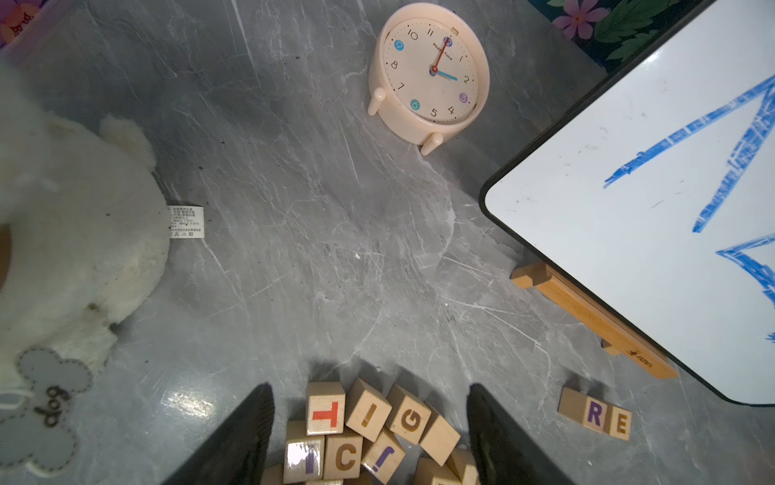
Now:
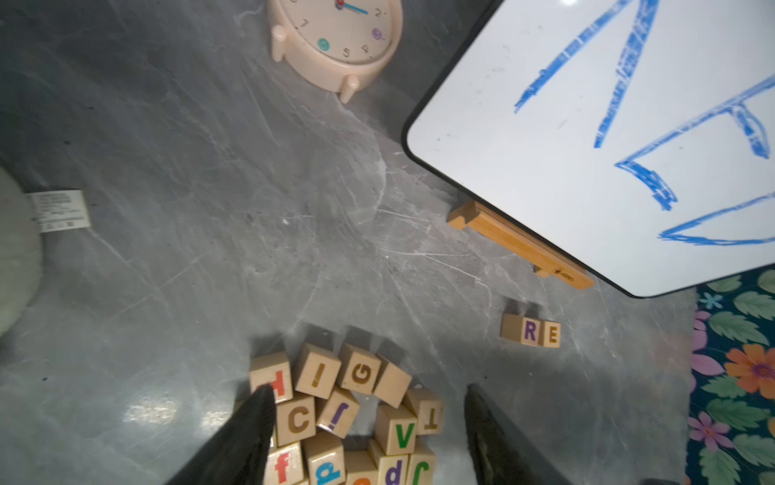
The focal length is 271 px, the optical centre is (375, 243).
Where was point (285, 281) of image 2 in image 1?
[349, 311]
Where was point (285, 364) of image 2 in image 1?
[341, 396]
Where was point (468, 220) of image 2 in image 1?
[536, 282]
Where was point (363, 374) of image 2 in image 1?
[413, 421]
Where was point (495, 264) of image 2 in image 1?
[557, 330]
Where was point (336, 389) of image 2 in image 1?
[384, 431]
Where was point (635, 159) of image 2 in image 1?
[743, 250]
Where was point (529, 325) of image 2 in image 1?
[594, 407]
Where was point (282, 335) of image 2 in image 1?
[338, 363]
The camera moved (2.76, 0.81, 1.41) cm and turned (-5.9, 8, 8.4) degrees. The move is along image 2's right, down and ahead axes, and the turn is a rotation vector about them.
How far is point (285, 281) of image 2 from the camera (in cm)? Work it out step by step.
Match in image 1: (349, 311)
Lens distortion: small
With the camera's turn undone = (349, 311) rotated by (5.9, -8, -8.4) degrees = (319, 289)
Disparity in x = 319 - 285 = 34 px
Pixels from centre = 319 - 375 = -56 px
Depth = (focal length · move right - pixels from centre · move ahead) / disparity = (271 · 2.76 - (-56) · 1.41) / 34 = (747.96 - (-78.96)) / 34 = 826.92 / 34 = 24.3 cm
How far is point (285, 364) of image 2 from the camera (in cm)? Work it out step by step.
Match in image 1: (341, 396)
Lens distortion: small, but non-square pixels can throw off triangulation
Depth ≈ 21.5 cm
